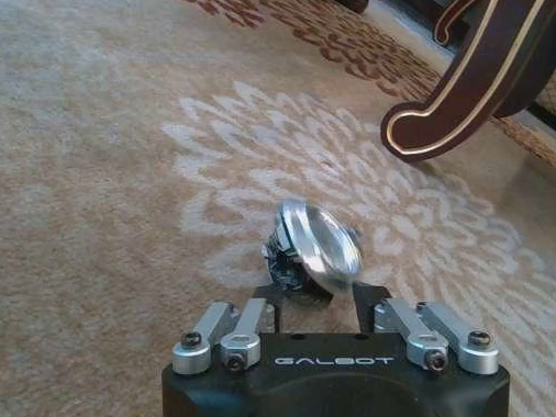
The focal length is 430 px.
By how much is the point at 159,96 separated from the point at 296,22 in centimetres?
50.9

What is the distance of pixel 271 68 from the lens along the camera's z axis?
21.59 inches

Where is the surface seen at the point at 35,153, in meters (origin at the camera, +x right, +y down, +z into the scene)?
(-0.140, -0.032, 0.253)

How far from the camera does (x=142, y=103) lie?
34.4cm

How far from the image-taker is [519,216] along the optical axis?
58.2 cm

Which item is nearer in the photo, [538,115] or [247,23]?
[247,23]

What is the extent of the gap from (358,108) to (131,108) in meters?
0.352

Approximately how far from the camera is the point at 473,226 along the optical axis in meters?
0.477

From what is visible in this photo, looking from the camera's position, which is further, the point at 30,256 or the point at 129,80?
the point at 129,80

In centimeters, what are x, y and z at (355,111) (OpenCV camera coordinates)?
(10.6, -13.3, 57.9)

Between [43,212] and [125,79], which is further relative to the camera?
[125,79]

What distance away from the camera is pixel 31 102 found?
283 mm

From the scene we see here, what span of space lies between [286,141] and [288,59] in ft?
0.786

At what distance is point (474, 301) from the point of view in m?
0.359

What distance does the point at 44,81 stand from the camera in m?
0.306

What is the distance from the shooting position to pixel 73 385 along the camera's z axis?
172mm

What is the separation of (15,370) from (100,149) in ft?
0.498
